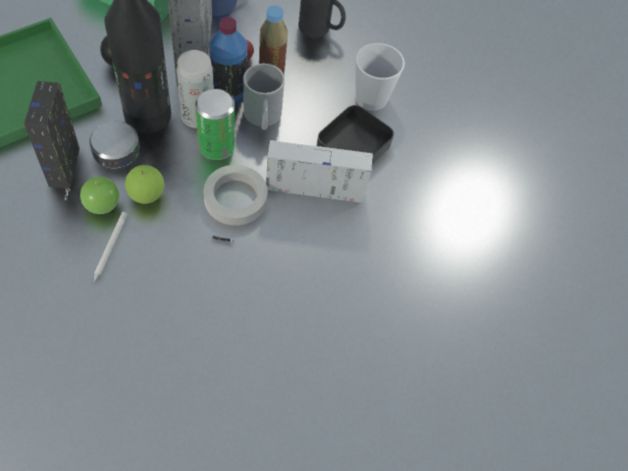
[INFO] the mug at pixel 319,17 depth (meters): 1.43
[INFO] camera range to the spot at 22,72 (meters): 1.36
[INFO] the bottle at pixel 274,38 camera distance (meters): 1.31
[INFO] the spot at 260,374 distance to camera (meters): 1.11
[INFO] Euclidean distance the bottle at pixel 274,38 to the tray at pixel 11,78 (meters): 0.51
[INFO] the tray at pixel 11,78 distance to camera (meters): 1.35
